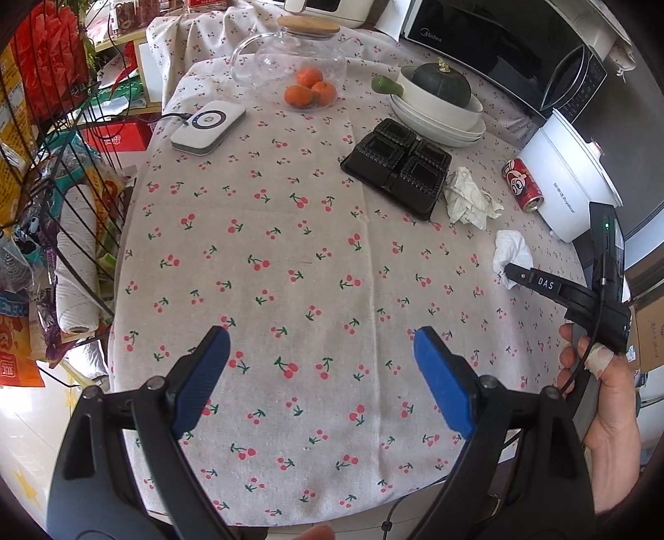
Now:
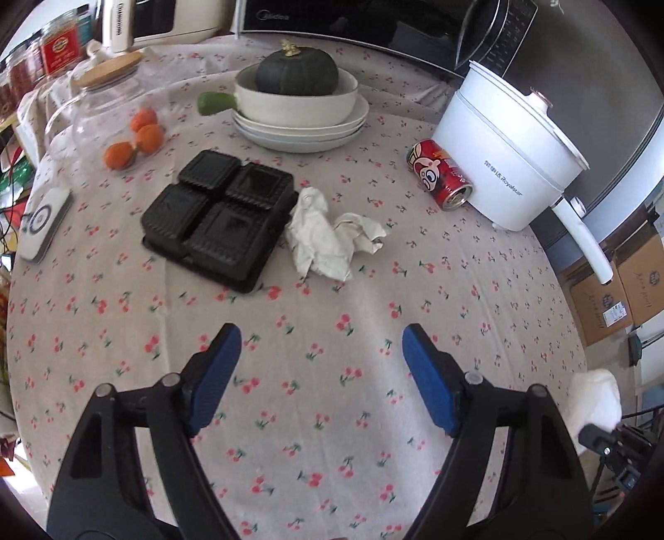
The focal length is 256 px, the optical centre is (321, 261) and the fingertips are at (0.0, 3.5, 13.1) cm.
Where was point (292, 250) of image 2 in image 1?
[448, 203]
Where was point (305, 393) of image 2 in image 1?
[455, 297]
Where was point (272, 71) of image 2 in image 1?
[431, 79]
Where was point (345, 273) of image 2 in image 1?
[483, 224]
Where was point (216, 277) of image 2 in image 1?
[401, 205]
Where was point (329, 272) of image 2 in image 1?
[475, 221]
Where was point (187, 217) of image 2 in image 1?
[393, 159]
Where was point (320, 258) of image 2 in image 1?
[473, 209]
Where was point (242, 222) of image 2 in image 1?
[431, 173]
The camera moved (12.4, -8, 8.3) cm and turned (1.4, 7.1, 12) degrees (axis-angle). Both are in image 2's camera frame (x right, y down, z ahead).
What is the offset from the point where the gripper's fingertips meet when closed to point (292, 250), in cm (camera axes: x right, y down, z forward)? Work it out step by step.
Same point in image 1: (448, 203)
Lens distortion: too large to triangulate
Depth ≈ 20.8 cm
Right of the camera = (x - centre x) · depth / focal length = (292 - 321) · 20.8 / 256 = -2.4 cm
Down from the camera = (y - centre y) · depth / focal length = (250 - 261) · 20.8 / 256 = -0.9 cm
Offset = (right, down, depth) - fingertips = (-2.4, -0.9, 20.8) - (0.0, 3.5, 13.1) = (-2.4, -4.4, 7.7) cm
Would the fingertips close on that exact spot? no
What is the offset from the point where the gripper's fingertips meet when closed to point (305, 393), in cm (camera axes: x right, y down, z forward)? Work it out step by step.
Same point in image 1: (455, 297)
Lens distortion: too large to triangulate
Depth ≈ 16.5 cm
Right of the camera ≈ -1.1 cm
Down from the camera ≈ 9.4 cm
Offset = (right, down, depth) - fingertips = (-1.1, 9.4, 16.5) - (0.0, 3.5, 13.1) = (-1.1, 5.9, 3.4) cm
Would the fingertips close on that exact spot? no
